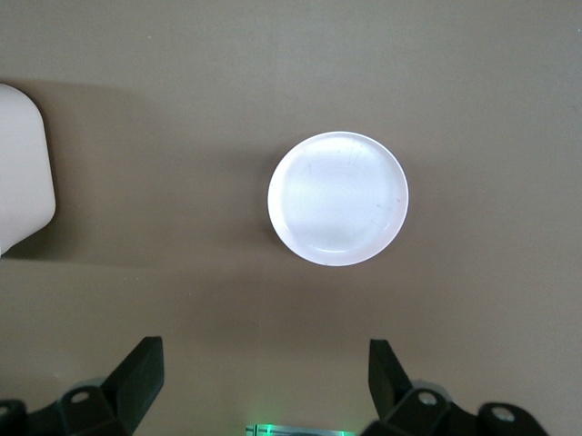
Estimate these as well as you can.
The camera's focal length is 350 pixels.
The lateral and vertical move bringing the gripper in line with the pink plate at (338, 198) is three inches to the right and two inches up.
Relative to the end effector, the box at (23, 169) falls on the left.
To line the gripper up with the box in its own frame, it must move four inches up.
